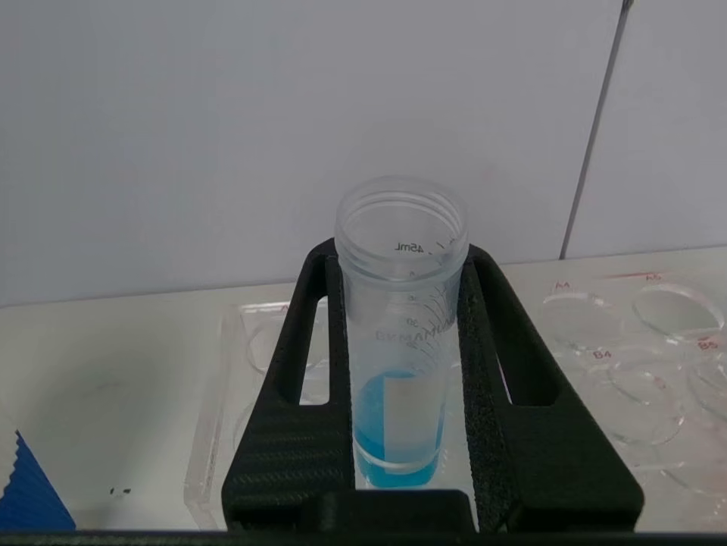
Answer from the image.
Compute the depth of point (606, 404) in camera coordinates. 251mm.
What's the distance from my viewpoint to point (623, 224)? 314mm.
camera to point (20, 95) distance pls 246mm.
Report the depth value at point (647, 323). 288mm.
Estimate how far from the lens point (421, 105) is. 256mm.
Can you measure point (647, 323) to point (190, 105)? 285mm.
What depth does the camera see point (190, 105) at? 252mm.
